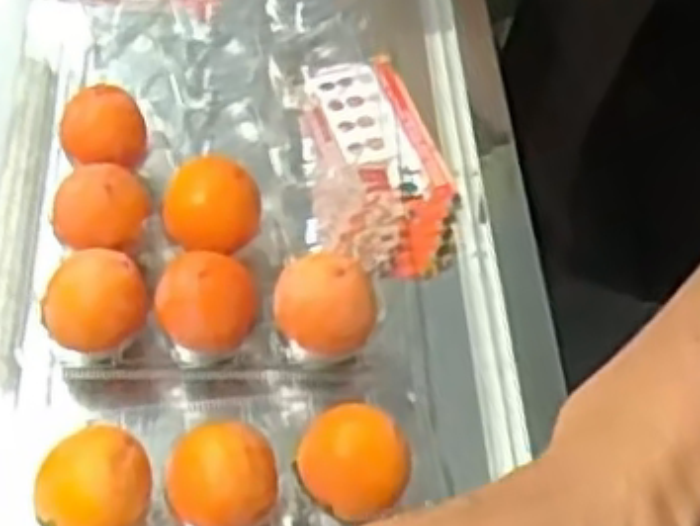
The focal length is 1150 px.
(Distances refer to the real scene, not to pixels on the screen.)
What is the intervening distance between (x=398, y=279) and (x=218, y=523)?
0.144m

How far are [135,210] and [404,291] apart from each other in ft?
0.394

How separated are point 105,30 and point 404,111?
0.503 feet

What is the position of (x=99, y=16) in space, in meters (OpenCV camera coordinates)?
(-0.124, -0.123, 0.562)

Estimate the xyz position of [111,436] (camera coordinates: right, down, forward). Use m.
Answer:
(-0.082, 0.060, 0.394)

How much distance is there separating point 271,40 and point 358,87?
0.159ft

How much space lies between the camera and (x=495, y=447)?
1.556 ft

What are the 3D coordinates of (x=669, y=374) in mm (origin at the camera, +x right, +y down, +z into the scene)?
(83, 29, 320)

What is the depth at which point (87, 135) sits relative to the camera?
479 millimetres

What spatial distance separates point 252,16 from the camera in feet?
1.832

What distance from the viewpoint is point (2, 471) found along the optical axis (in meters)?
0.457

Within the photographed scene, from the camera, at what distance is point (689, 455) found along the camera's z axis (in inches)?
11.96

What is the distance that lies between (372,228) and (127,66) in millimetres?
152

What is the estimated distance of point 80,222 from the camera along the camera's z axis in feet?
1.472

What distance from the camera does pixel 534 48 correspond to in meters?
0.838

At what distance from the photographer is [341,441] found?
406 millimetres

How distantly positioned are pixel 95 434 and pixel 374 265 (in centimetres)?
15.2

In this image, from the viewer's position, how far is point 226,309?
1.425 feet
